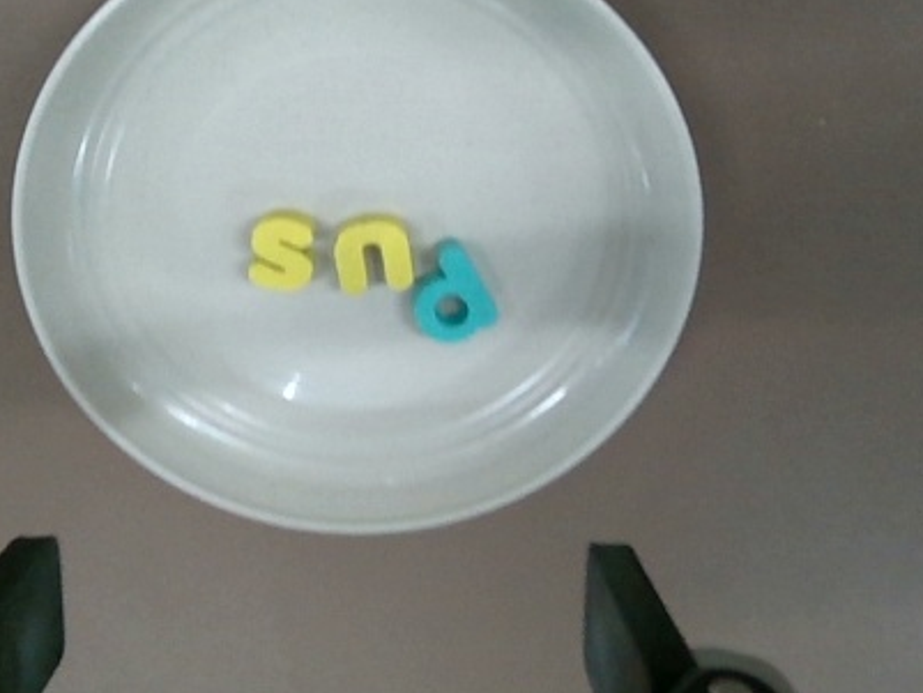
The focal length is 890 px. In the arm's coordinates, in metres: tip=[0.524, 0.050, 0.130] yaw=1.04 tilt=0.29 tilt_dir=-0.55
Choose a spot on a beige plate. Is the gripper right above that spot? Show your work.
Beige plate: pixel (111, 353)
Where the gripper would land: (351, 272)
Offset right in the image: about -0.076 m
Offset up in the image: about -0.024 m
Image right, in the arm's axes = (cos(yaw), sin(yaw)) = (cos(1.04), sin(1.04)) = (0.506, 0.862)
Image up, in the arm's axes = (-sin(yaw), cos(yaw)) = (-0.862, 0.506)
Move = offset right * image right + offset up * image up = -0.076 * (0.506, 0.862) + (-0.024) * (-0.862, 0.506) = (-0.018, -0.078) m
Goal = tip + move = (0.524, 0.050) + (-0.018, -0.078) = (0.506, -0.028) m
Distance to move = sqrt((-0.018)^2 + (-0.078)^2) = 0.080 m
Lined up (within 0.02 m)? 0.080 >= 0.02, so no
